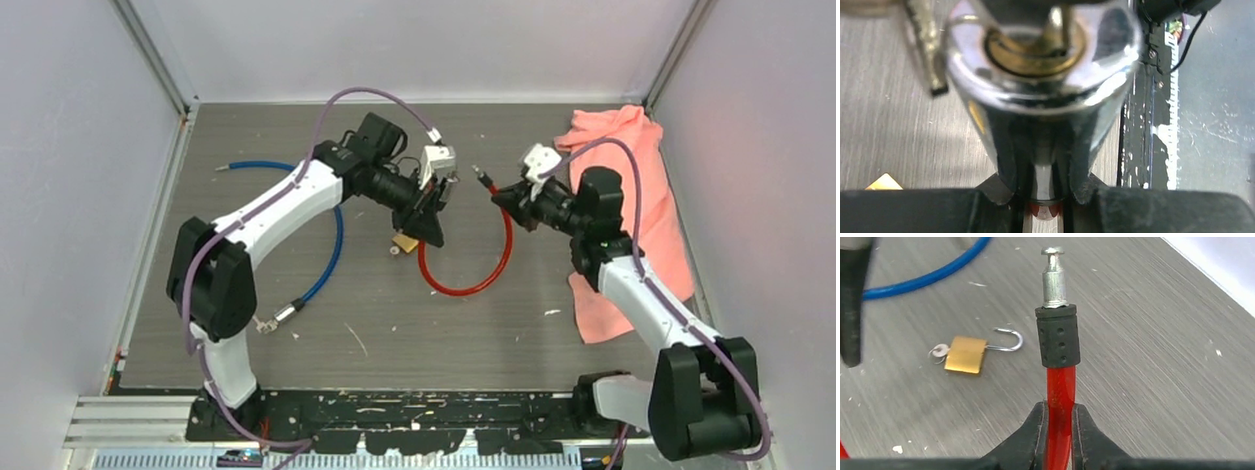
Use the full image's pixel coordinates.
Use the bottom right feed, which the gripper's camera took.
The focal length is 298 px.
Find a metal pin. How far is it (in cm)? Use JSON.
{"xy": [1052, 267], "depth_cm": 12.6}
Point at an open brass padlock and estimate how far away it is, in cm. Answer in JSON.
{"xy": [967, 354], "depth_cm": 34.9}
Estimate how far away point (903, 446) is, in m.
0.31
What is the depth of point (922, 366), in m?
0.35
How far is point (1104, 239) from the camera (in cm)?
50.2
